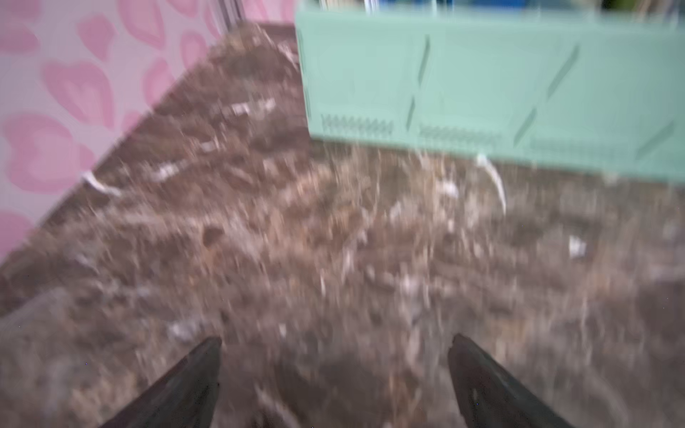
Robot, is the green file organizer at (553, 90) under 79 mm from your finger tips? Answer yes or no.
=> No.
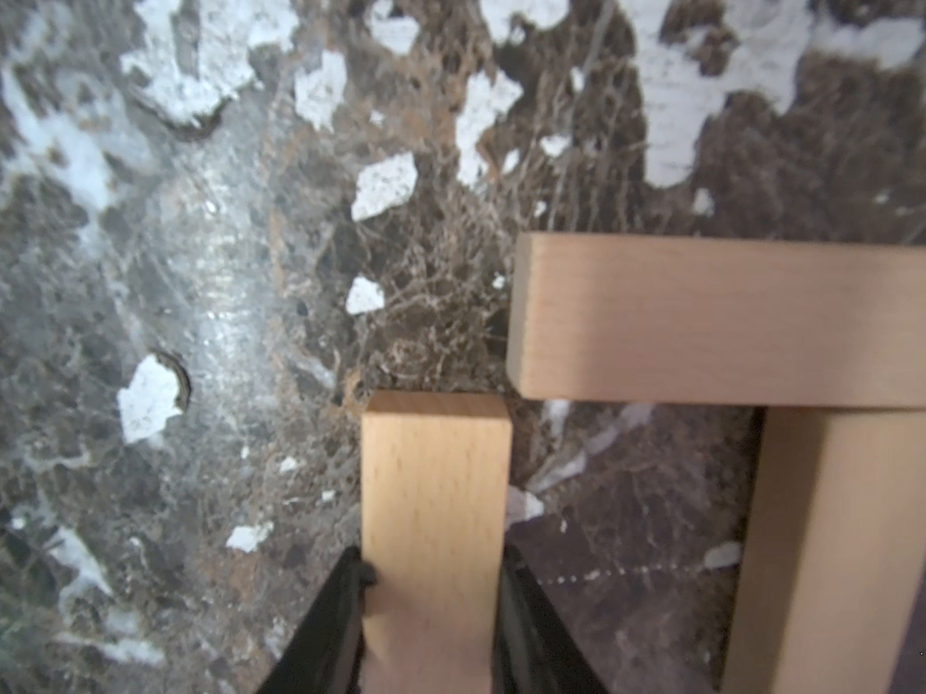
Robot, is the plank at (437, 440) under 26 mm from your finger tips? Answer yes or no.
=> No.
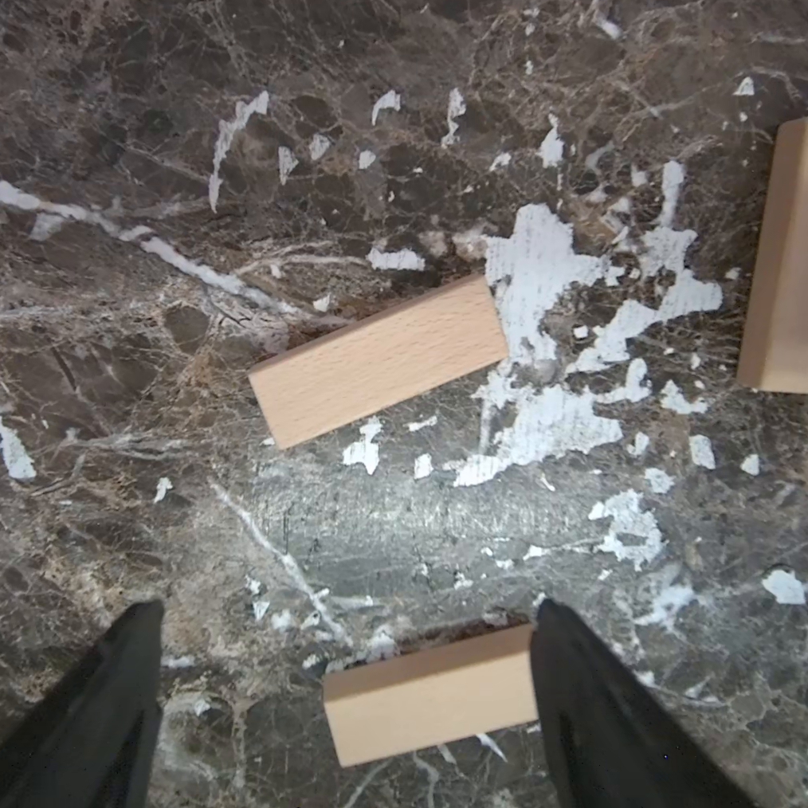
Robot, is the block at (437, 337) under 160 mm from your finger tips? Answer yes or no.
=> Yes.
